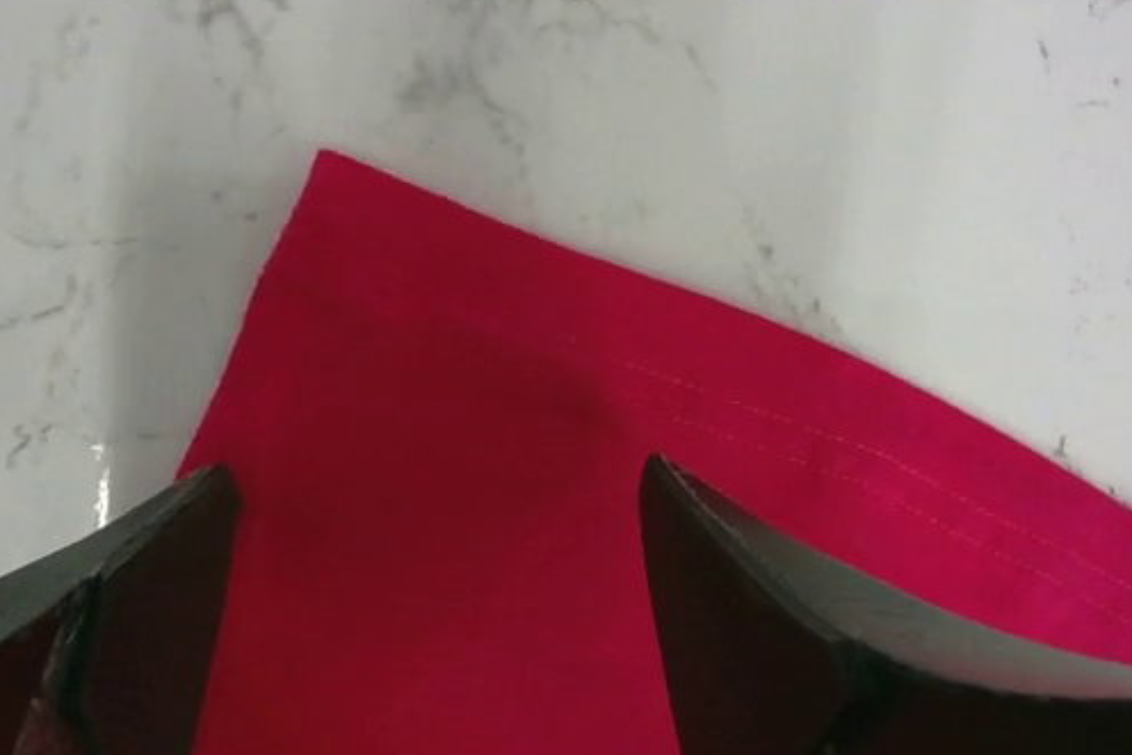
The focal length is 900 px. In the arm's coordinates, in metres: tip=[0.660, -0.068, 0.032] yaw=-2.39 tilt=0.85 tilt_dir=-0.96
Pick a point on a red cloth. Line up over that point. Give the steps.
Red cloth: at (437, 735)
Going straight down, the gripper lands at: (424, 475)
Offset right in the image ~ 0.002 m
Offset up in the image ~ -0.048 m
Image right, in the arm's axes = (cos(yaw), sin(yaw)) = (cos(-2.39), sin(-2.39)) = (-0.731, -0.683)
Image up, in the arm's axes = (-sin(yaw), cos(yaw)) = (0.683, -0.731)
Move = offset right * image right + offset up * image up = 0.002 * (-0.731, -0.683) + (-0.048) * (0.683, -0.731) = (-0.034, 0.034) m
Goal = tip + move = (0.660, -0.068) + (-0.034, 0.034) = (0.626, -0.034) m
Length of the move = sqrt((-0.034)**2 + 0.034**2) = 0.048 m
Lined up before the move (within 0.02 m)? 0.048 >= 0.02, so no
